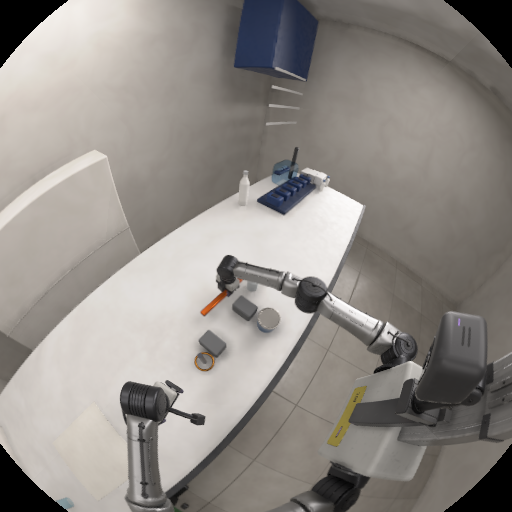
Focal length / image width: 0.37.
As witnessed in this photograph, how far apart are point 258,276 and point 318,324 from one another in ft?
4.52

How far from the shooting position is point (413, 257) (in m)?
2.33

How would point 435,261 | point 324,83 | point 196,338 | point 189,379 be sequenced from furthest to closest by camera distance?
point 435,261
point 324,83
point 196,338
point 189,379

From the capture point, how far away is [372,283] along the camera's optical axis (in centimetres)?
218.2

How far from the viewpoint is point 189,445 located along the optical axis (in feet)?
1.43

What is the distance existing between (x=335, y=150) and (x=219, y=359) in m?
2.77

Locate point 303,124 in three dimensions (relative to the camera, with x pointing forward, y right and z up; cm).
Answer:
(226.9, 69.1, 191.4)

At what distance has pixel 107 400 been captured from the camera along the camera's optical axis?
0.47m

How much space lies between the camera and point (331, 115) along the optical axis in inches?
77.06

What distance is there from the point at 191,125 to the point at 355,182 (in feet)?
7.45

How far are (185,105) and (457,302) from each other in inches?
196.77

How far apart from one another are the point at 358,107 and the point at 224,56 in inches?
68.35

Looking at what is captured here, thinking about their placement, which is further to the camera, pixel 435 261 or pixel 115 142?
pixel 435 261

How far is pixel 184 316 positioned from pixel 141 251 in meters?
1.67

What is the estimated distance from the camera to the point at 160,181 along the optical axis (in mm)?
1777

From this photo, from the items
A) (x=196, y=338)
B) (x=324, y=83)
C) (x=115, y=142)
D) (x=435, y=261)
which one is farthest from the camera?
(x=435, y=261)

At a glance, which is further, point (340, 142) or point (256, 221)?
point (340, 142)

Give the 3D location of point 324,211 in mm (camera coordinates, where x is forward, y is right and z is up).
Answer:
(1538, 587, 381)

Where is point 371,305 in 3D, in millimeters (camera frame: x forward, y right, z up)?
(1955, 1386, -594)

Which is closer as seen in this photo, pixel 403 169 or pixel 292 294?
pixel 292 294

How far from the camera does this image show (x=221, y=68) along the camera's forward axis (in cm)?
136.8

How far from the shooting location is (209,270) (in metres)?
1.00

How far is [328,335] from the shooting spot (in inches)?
66.10
